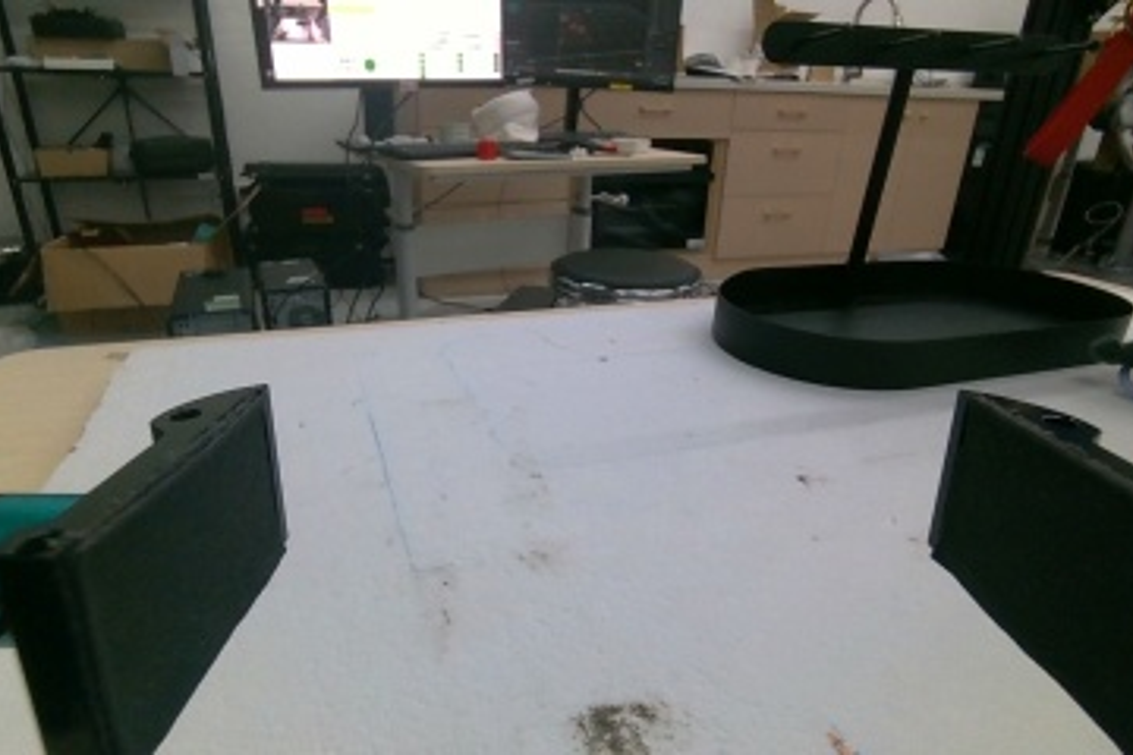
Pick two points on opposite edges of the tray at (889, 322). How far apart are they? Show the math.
Real size ≈ 25.2 cm
Edges: (712, 325), (1125, 325)
Apparent size = 1125 - 712 = 413 px
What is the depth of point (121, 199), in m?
2.740
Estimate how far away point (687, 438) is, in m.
0.330
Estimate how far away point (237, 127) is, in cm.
280.9
